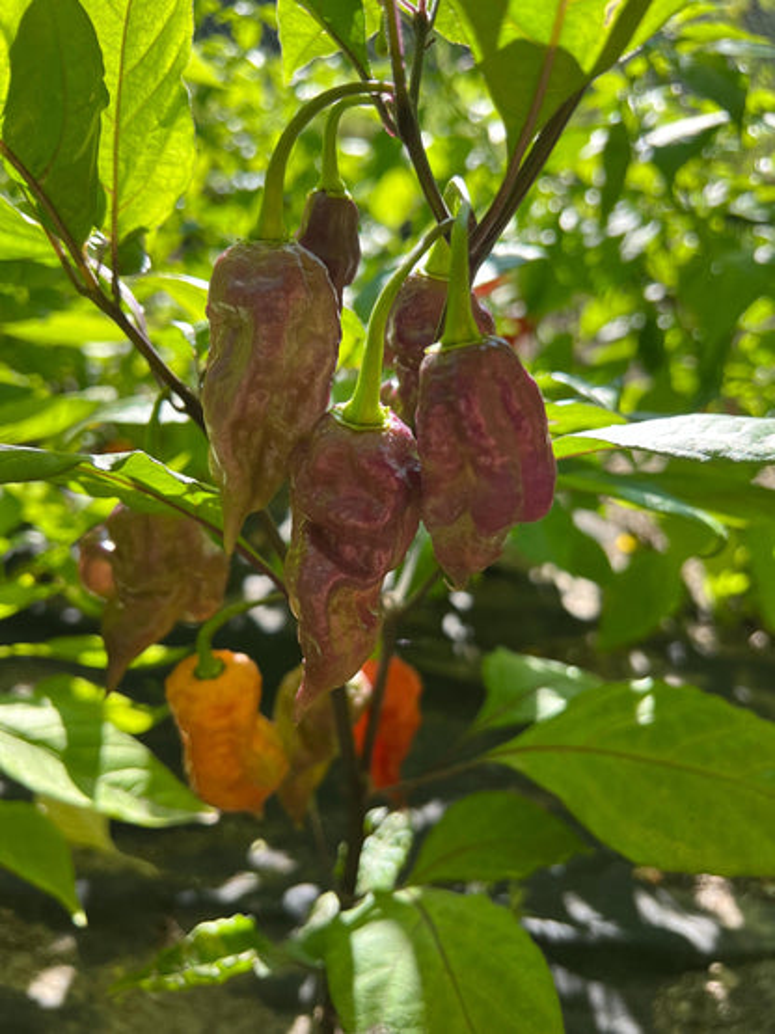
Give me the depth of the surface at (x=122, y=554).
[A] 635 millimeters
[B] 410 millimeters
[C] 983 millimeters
B
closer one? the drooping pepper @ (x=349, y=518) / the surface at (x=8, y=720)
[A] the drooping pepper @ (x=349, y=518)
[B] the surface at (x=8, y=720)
A
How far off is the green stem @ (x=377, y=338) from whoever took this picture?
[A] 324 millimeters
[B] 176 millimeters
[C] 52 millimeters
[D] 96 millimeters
A
